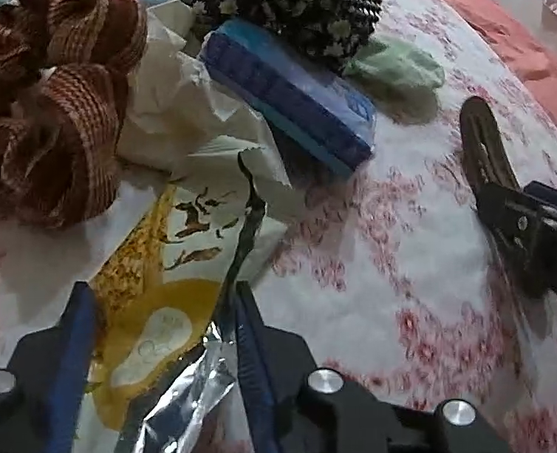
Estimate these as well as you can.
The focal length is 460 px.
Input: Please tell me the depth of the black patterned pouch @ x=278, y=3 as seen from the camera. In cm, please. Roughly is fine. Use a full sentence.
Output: From the lens, the black patterned pouch @ x=278, y=3 is about 16 cm away.
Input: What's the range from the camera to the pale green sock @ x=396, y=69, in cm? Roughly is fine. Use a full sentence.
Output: The depth of the pale green sock @ x=396, y=69 is 23 cm.
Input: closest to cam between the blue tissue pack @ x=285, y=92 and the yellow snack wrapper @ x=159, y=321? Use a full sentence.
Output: In this photo, of the blue tissue pack @ x=285, y=92 and the yellow snack wrapper @ x=159, y=321, the one closer to the camera is the yellow snack wrapper.
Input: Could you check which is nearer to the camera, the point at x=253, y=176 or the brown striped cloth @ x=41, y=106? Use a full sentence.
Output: Between the brown striped cloth @ x=41, y=106 and the point at x=253, y=176, the nearer to the camera turns out to be the brown striped cloth @ x=41, y=106.
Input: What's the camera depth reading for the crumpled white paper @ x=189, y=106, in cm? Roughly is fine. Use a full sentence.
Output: In camera coordinates, the crumpled white paper @ x=189, y=106 has a depth of 14 cm.
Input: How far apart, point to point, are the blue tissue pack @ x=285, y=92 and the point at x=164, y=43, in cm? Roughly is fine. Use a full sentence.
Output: The blue tissue pack @ x=285, y=92 and the point at x=164, y=43 sit about 4 cm from each other.
